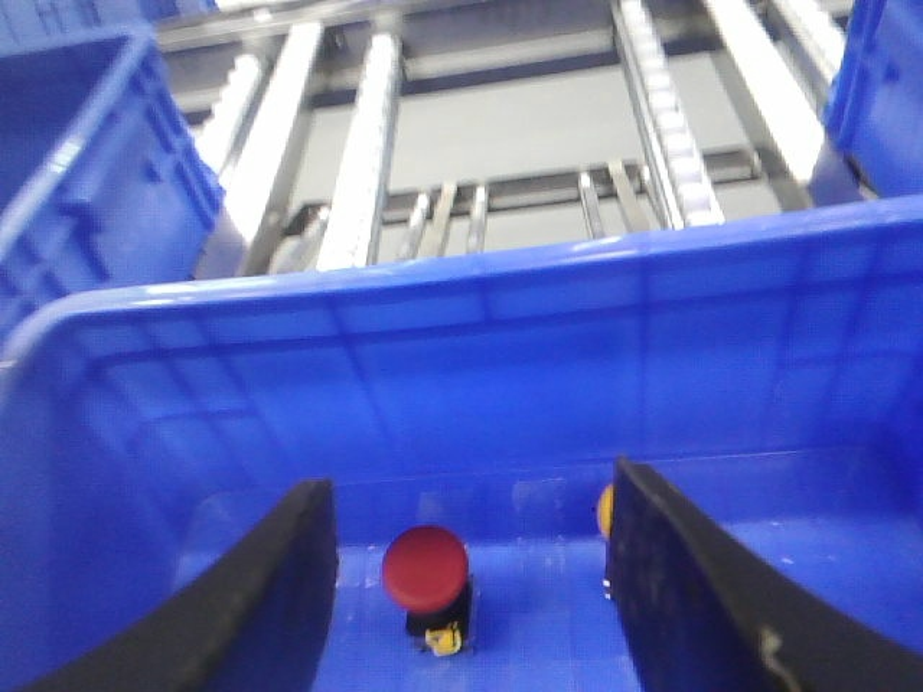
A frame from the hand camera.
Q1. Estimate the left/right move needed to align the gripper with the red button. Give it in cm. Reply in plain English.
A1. 1.7cm to the left, more or less.

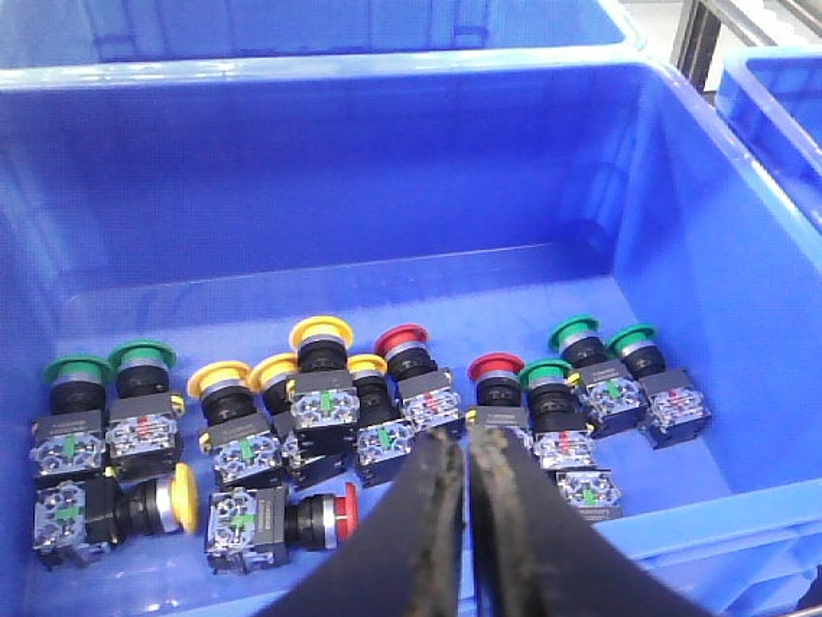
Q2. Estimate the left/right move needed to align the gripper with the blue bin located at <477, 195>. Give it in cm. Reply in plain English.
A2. 1.7cm to the right, more or less.

